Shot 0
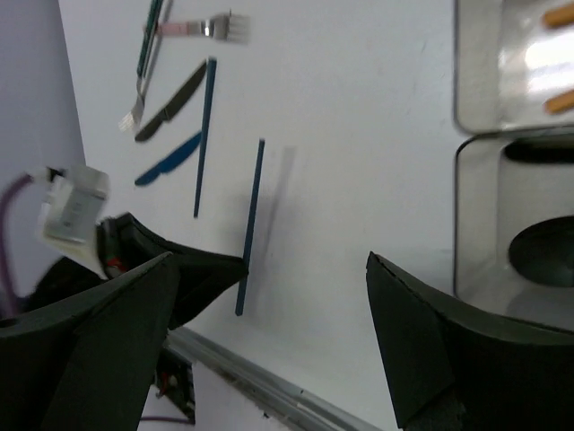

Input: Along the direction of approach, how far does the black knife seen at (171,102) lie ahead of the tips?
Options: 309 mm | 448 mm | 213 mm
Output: 309 mm
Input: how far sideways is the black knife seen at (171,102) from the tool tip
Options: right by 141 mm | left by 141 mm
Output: left by 141 mm
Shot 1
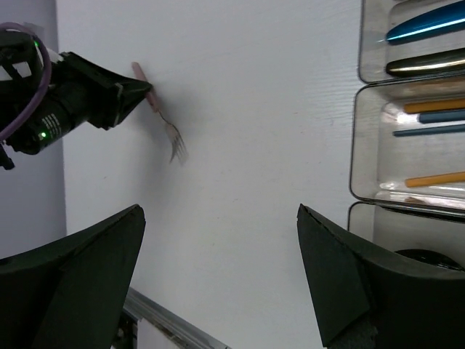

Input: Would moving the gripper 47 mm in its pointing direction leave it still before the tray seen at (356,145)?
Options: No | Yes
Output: Yes
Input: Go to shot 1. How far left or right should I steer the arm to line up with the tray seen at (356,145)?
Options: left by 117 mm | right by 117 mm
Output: right by 117 mm
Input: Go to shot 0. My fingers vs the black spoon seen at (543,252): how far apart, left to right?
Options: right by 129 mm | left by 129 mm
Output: right by 129 mm
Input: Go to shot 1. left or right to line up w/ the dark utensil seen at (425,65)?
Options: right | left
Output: right
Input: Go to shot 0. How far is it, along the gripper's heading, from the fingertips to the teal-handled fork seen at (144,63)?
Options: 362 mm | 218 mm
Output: 362 mm
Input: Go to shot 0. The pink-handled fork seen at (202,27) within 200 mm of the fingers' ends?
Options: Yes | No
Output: No
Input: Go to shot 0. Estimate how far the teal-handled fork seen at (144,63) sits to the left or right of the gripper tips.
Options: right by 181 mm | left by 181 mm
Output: left by 181 mm
